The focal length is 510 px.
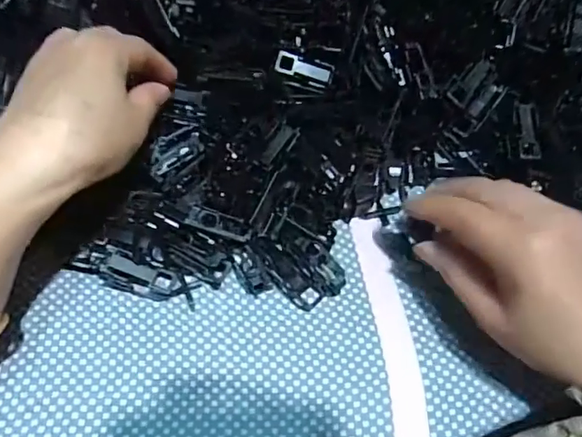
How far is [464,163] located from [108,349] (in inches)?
9.41

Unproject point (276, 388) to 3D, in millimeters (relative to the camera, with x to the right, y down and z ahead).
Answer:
(-7, 91, 273)

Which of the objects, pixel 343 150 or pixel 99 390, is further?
pixel 343 150

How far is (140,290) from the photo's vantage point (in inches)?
11.75

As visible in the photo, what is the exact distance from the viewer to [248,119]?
32.8 centimetres

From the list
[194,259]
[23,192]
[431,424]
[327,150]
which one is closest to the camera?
[23,192]

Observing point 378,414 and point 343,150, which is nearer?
point 378,414

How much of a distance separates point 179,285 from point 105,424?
80 millimetres

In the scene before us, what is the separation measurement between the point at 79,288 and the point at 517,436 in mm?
438

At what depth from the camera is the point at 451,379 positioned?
275 mm

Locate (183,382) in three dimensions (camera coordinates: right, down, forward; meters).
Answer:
(-0.057, 0.088, 0.274)

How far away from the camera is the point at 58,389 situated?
274 millimetres

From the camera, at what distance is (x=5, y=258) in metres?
0.237

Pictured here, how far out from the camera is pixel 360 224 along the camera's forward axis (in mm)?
323

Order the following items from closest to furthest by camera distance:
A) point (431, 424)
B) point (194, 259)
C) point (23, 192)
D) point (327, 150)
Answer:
point (23, 192) → point (431, 424) → point (194, 259) → point (327, 150)

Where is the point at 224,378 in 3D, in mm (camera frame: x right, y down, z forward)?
(-36, 86, 276)

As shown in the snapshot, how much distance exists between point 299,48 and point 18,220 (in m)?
0.196

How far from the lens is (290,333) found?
0.289 m

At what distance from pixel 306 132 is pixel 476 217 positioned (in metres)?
0.134

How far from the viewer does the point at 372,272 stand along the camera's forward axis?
12.11 inches

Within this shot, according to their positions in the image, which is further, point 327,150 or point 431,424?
point 327,150

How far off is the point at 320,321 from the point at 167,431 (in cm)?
9.8

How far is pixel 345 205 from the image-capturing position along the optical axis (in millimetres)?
326
